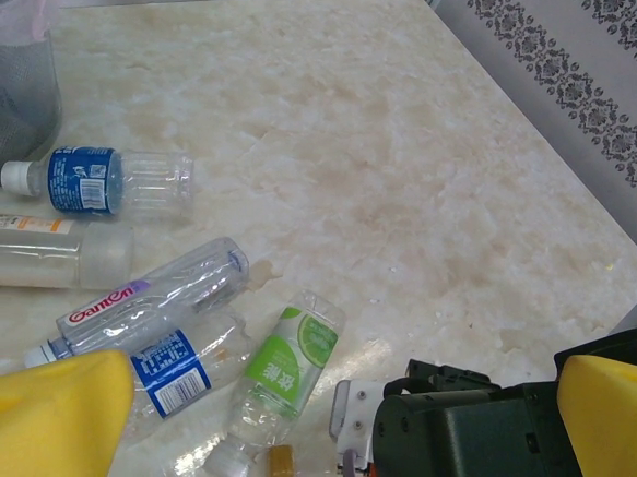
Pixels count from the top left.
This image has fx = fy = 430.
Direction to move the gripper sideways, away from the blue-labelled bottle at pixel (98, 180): right.
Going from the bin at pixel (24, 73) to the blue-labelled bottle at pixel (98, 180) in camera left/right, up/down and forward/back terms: 1.8 inches to the right, 3.4 inches down and 1.1 inches forward.
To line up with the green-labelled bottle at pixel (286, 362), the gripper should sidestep left.
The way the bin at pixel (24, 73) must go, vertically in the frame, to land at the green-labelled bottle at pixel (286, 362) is down.
